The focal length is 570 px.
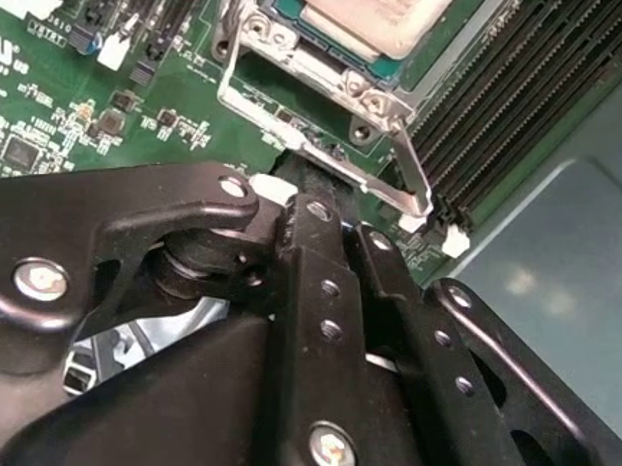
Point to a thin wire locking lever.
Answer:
[409, 157]

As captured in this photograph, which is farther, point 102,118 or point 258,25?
point 102,118

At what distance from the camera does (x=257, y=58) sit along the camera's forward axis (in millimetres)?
186

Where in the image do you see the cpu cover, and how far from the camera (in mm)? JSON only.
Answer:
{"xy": [262, 35], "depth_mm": 175}

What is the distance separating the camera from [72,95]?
19.0 cm

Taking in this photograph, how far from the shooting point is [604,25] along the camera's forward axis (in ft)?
0.61

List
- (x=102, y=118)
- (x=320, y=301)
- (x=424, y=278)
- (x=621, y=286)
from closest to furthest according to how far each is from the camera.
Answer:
1. (x=320, y=301)
2. (x=621, y=286)
3. (x=102, y=118)
4. (x=424, y=278)

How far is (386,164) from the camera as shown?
8.35 inches

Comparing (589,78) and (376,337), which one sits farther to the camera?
(589,78)

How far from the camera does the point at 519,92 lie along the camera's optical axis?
197 millimetres

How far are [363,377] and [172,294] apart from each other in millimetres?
45

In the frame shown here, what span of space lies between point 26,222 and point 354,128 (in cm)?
14.2

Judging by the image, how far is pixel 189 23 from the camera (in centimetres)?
17.9

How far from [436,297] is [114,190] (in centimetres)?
6.8

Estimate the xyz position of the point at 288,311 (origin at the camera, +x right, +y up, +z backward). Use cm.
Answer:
(-0.3, -1.1, -8.4)

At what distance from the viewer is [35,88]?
0.617ft

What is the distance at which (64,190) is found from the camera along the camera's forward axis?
0.279 ft

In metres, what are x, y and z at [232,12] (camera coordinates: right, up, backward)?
(-0.024, 0.069, -0.173)

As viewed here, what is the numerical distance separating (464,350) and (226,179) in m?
0.06
